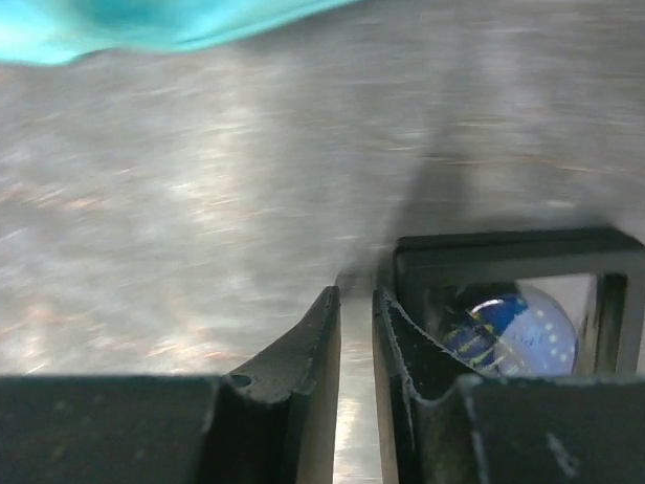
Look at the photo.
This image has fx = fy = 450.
What's farther from the viewpoint: point column 200, row 110 or point column 136, row 314? Format: JSON Answer: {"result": "point column 136, row 314"}
checking depth order, point column 32, row 93 or point column 450, row 46 nearer the camera? Format: JSON Answer: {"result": "point column 450, row 46"}
Are the camera and point column 560, row 123 separated by more than 10 in? Format: JSON Answer: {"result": false}
How far is point column 463, row 23 from me, looking through this camera (inches)? Format: JSON Answer: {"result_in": 4.7}
Could you tell me how far apart point column 450, row 46 and point column 32, row 93 really are (inches)? Format: JSON Answer: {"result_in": 5.0}
